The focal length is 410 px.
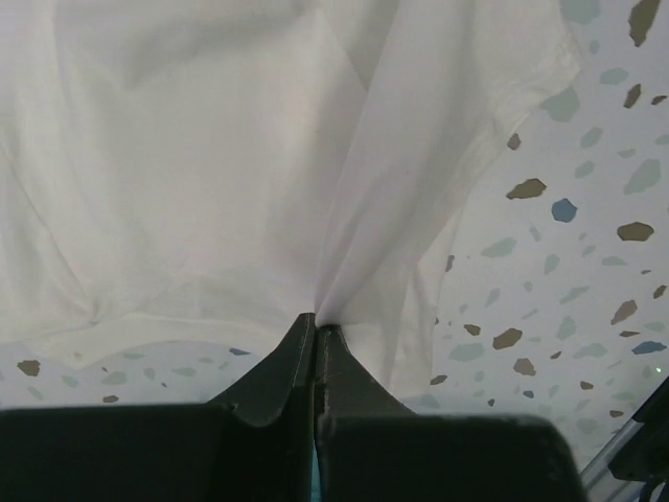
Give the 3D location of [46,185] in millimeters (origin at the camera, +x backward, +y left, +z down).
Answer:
(-208, 152, -35)

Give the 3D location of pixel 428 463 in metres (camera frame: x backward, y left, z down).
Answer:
(-0.031, -0.007, 0.016)

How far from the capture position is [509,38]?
17.0cm

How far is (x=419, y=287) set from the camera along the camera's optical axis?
0.234m

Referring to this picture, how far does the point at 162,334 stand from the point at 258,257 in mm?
94

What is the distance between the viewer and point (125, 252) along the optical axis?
0.759 ft

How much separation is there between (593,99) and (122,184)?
23.1 cm

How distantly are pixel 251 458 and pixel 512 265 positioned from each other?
0.718ft

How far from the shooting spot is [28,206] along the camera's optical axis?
215 mm

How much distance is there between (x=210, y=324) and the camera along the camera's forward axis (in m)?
0.263

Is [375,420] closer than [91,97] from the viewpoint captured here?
Yes

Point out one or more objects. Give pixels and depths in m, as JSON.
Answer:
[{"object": "white t-shirt", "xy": [210, 178], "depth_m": 0.206}]

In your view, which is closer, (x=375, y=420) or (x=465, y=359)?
(x=375, y=420)

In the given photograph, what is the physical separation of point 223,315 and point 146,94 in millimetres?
135

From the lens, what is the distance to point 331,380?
0.086m

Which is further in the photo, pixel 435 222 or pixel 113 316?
pixel 113 316

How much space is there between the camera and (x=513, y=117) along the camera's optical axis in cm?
18.8

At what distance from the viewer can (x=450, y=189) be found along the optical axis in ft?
0.676
